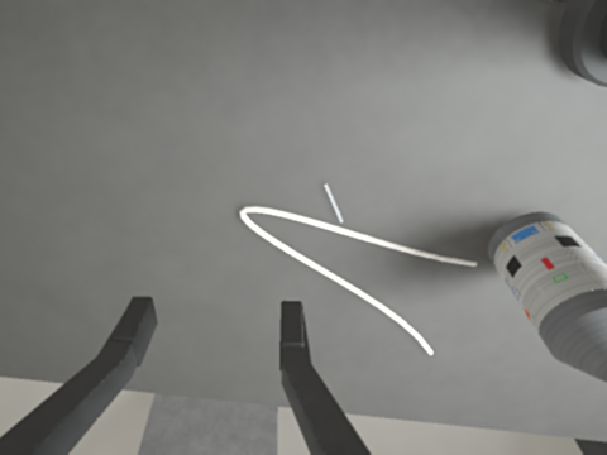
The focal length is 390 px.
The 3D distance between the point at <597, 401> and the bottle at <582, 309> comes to 39.9 centimeters.
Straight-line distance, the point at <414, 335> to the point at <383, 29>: 33.7 centimeters.
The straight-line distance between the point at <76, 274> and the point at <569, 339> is 44.6 centimeters.
